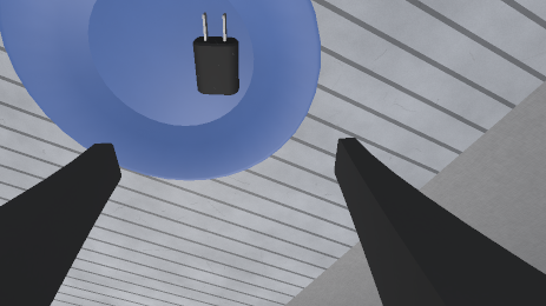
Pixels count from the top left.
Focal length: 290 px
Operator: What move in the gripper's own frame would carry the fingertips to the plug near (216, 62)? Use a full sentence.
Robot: My fingers reach the plug near (216, 62) once I move 1.5 centimeters left, 0.5 centimeters up and 10.1 centimeters forward.
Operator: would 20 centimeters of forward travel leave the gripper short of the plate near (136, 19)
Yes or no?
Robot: no
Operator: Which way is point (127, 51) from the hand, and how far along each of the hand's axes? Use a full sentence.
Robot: Expressed in the hand's own frame, the displacement to point (127, 51) is 8.0 centimeters left, 0.8 centimeters up and 12.1 centimeters forward.
